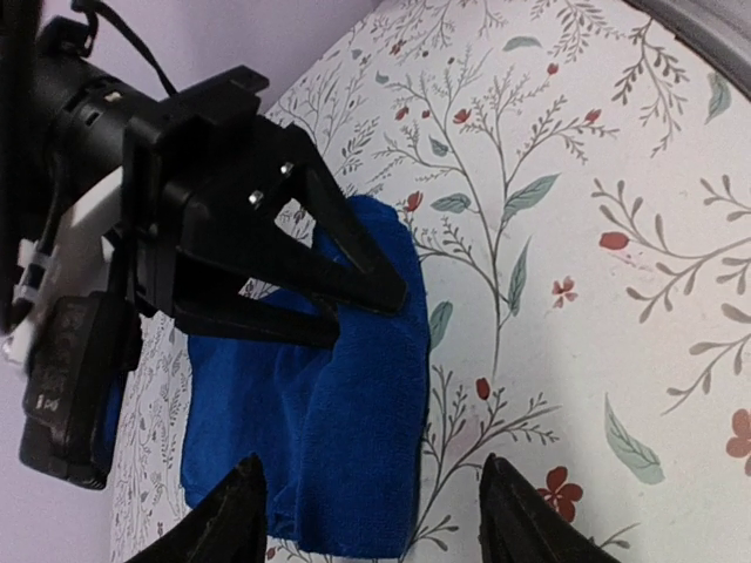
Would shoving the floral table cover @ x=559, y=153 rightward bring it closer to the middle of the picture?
no
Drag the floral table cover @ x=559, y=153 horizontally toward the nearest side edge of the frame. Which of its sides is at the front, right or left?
right
